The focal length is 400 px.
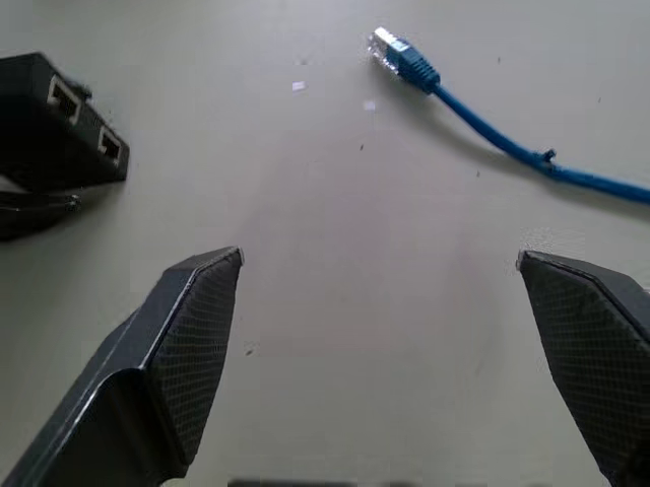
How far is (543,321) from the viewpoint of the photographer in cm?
9.1

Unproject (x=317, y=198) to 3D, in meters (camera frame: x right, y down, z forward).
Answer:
(-0.001, -0.019, 0.170)

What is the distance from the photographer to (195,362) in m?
0.071

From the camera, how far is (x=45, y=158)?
0.547ft

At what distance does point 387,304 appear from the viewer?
143 mm

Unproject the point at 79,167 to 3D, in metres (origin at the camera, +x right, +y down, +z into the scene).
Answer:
(-0.106, -0.033, 0.175)

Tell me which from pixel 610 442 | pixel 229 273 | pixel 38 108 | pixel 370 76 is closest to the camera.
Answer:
pixel 610 442

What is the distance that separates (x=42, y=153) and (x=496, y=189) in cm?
18.8

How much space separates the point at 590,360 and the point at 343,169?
4.86 inches

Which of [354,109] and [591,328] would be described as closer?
[591,328]

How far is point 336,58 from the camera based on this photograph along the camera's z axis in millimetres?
207

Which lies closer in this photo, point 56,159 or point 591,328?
point 591,328

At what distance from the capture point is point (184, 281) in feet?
0.242

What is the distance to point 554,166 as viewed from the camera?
0.165m

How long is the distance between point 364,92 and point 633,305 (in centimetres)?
15.6

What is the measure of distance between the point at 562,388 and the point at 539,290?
22 mm

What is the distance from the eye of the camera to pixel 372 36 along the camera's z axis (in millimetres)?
207
